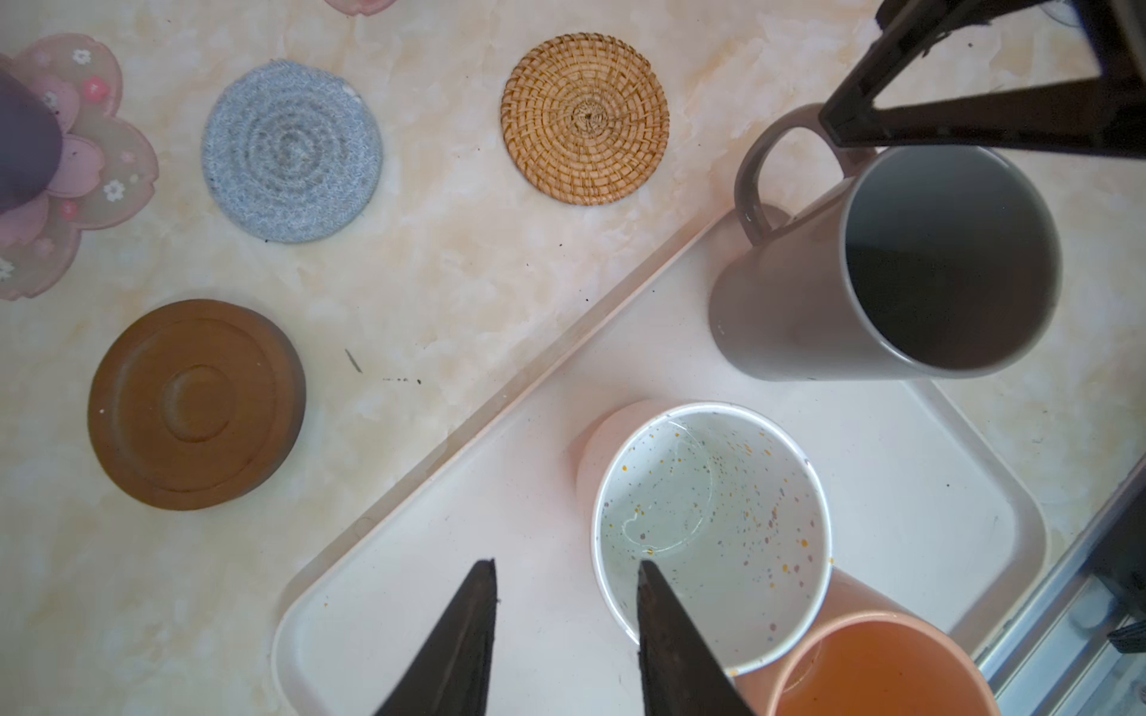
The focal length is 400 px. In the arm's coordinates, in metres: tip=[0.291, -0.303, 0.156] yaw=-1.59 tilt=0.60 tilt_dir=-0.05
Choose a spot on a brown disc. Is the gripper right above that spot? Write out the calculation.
Brown disc: pixel (197, 401)
Spot straight below the gripper: (554, 477)
Gap right in the image: about -0.201 m
Gap up in the image: about 0.041 m
Image right, in the arm's axes = (cos(yaw), sin(yaw)) = (cos(-1.59), sin(-1.59)) = (-0.019, -1.000)
Image up, in the arm's axes = (-sin(yaw), cos(yaw)) = (1.000, -0.019)
Move = gap right * image right + gap up * image up = -0.201 * (-0.019, -1.000) + 0.041 * (1.000, -0.019) = (0.045, 0.200) m
Goal = tip + move = (0.291, -0.303) + (0.045, 0.200) = (0.336, -0.103) m
Length of the move = sqrt(0.045^2 + 0.200^2) = 0.205 m
Lined up (within 0.02 m)? 0.205 >= 0.02, so no
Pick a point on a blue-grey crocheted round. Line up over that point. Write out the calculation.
Blue-grey crocheted round: pixel (292, 142)
Spot straight below the gripper: (554, 477)
Gap right in the image: about -0.160 m
Gap up in the image: about 0.187 m
Image right, in the arm's axes = (cos(yaw), sin(yaw)) = (cos(-1.59), sin(-1.59)) = (-0.019, -1.000)
Image up, in the arm's axes = (-sin(yaw), cos(yaw)) = (1.000, -0.019)
Move = gap right * image right + gap up * image up = -0.160 * (-0.019, -1.000) + 0.187 * (1.000, -0.019) = (0.190, 0.156) m
Goal = tip + move = (0.291, -0.303) + (0.190, 0.156) = (0.481, -0.147) m
Length of the move = sqrt(0.190^2 + 0.156^2) = 0.246 m
Already lined up (within 0.02 m)? 0.246 >= 0.02, so no
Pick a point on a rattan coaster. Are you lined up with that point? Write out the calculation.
Rattan coaster: pixel (582, 100)
Spot straight below the gripper: (554, 477)
Gap right in the image: about 0.018 m
Gap up in the image: about 0.220 m
Image right, in the arm's axes = (cos(yaw), sin(yaw)) = (cos(-1.59), sin(-1.59)) = (-0.019, -1.000)
Image up, in the arm's axes = (-sin(yaw), cos(yaw)) = (1.000, -0.019)
Move = gap right * image right + gap up * image up = 0.018 * (-0.019, -1.000) + 0.220 * (1.000, -0.019) = (0.220, -0.022) m
Goal = tip + move = (0.291, -0.303) + (0.220, -0.022) = (0.511, -0.325) m
Length of the move = sqrt(0.220^2 + (-0.022)^2) = 0.221 m
Lined up (within 0.02 m)? 0.221 >= 0.02, so no
